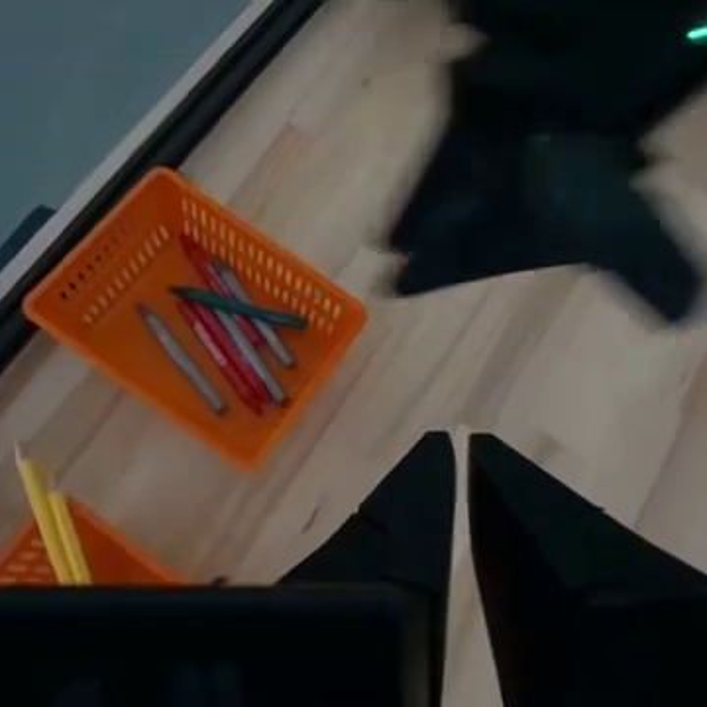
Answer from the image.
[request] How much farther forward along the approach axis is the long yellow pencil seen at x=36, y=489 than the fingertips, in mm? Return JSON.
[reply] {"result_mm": 162}
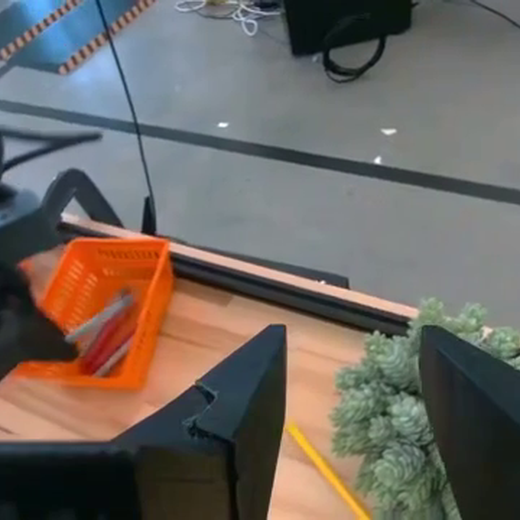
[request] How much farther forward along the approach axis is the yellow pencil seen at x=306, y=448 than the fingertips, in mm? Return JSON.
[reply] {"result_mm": 215}
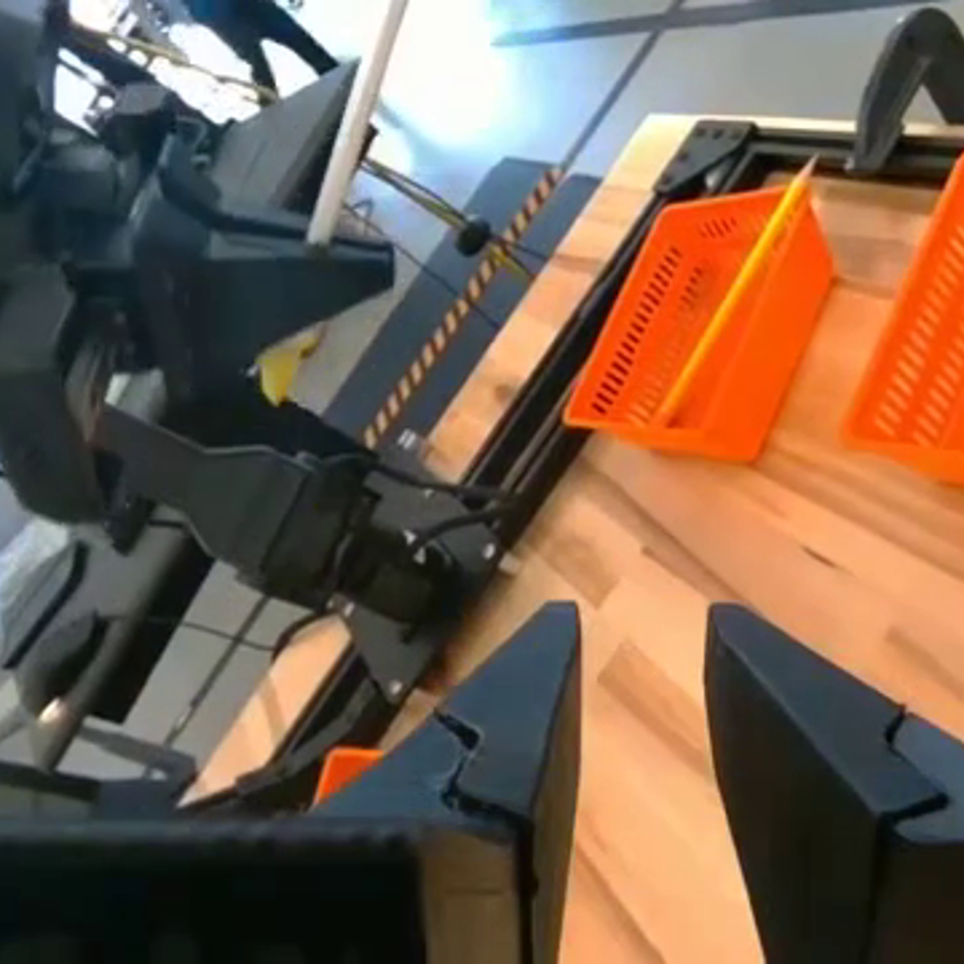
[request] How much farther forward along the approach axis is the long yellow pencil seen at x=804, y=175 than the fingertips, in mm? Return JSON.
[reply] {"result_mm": 376}
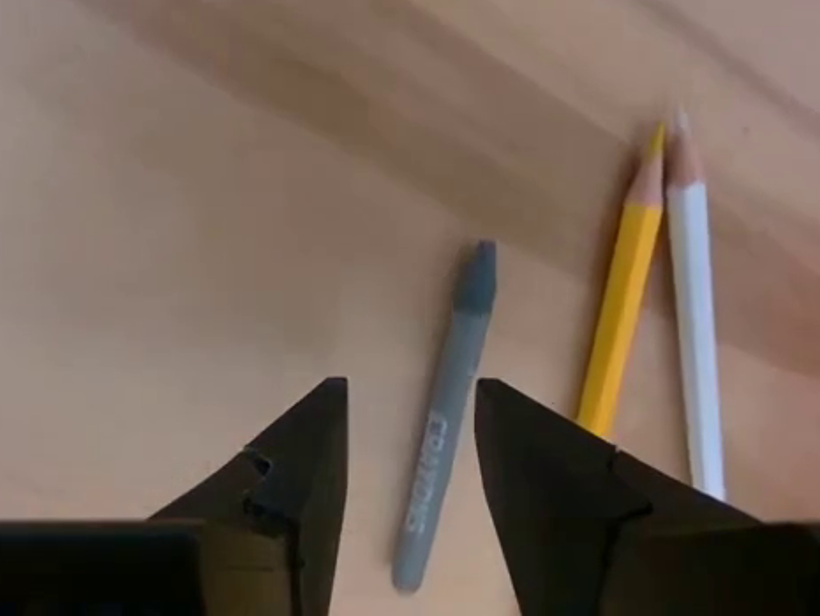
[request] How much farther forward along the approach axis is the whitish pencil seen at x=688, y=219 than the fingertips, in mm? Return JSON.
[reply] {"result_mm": 19}
